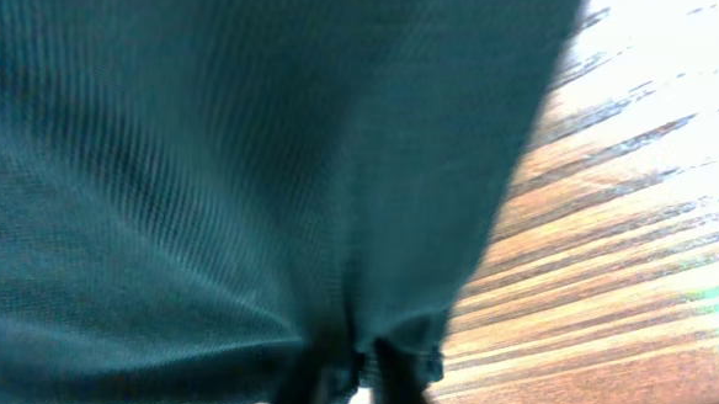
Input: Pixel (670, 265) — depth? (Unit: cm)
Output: The distance from the camera to pixel (670, 265) is 8.2 cm.
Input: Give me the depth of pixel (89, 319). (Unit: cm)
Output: The distance between the lens and pixel (89, 319) is 9.6 cm.
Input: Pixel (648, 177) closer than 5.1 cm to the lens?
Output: no
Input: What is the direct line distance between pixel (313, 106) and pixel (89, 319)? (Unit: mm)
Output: The distance of pixel (313, 106) from pixel (89, 319) is about 81 mm.
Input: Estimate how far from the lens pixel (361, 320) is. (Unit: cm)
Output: Seen from the camera, pixel (361, 320) lies at a depth of 9.3 cm.
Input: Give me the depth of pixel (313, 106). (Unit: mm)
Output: The z-distance from the camera to pixel (313, 106) is 62 mm.
